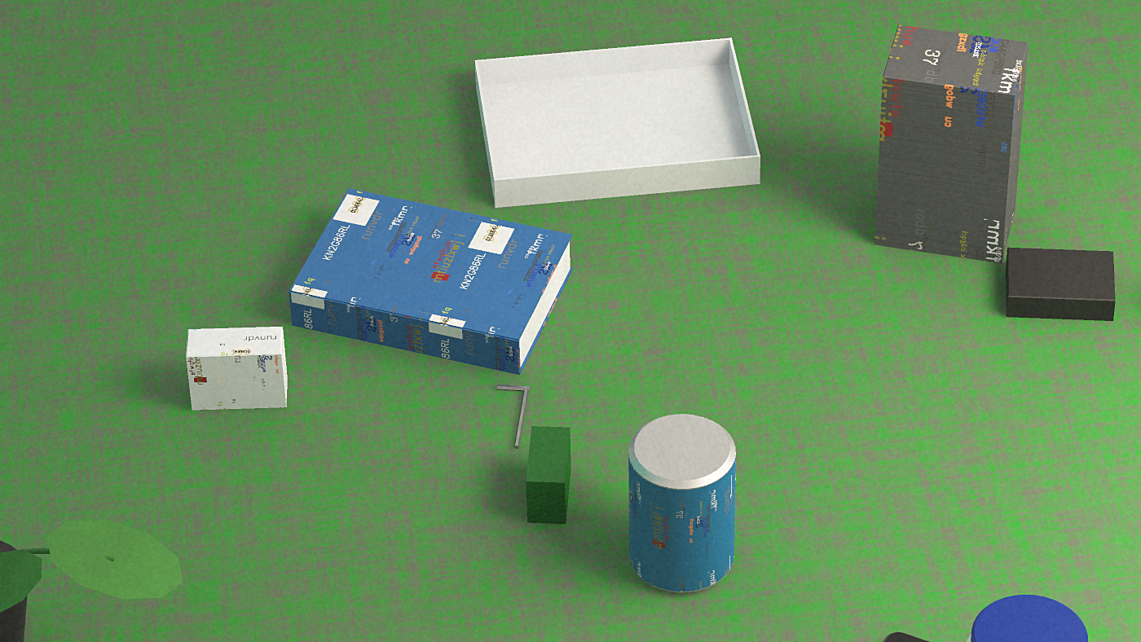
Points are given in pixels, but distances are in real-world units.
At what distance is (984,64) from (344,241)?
501mm

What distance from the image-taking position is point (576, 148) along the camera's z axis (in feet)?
10.097

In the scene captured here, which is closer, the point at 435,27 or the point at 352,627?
the point at 352,627

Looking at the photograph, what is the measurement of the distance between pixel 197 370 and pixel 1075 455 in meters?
0.642

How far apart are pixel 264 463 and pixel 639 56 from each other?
527 millimetres

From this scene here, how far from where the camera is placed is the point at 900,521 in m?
2.768

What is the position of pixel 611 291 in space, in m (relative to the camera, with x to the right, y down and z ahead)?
(0.031, -0.023, 2.956)

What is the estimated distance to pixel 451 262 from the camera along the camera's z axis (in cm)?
293.0

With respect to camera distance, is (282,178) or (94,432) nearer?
(94,432)

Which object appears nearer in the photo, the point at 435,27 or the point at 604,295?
the point at 604,295

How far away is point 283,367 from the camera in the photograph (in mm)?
2844

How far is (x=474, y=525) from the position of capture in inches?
109.16

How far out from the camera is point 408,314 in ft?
9.474

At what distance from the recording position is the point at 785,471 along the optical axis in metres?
2.808

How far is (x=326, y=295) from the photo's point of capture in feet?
9.532

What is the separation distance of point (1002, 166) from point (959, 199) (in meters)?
0.049

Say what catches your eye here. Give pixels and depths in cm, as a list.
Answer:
- can [681, 503]: 265.5 cm

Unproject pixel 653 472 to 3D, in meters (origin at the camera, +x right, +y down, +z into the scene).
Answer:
(0.057, 0.103, 2.652)
